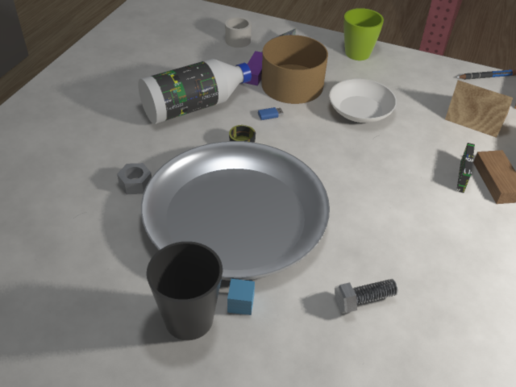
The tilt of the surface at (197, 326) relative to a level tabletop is 82°.
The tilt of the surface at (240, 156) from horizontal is 34°.
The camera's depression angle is 45°.
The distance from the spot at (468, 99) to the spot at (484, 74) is 6 in.
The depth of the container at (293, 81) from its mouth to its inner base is 2 in.
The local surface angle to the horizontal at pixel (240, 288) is 0°.
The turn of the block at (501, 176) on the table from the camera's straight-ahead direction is 9°.
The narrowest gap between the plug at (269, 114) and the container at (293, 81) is 1 in.
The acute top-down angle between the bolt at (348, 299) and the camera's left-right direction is 16°.
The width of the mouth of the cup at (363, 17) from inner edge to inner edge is 2 in.
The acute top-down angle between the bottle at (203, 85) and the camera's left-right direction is 30°.
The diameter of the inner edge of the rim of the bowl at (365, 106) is 4 in.
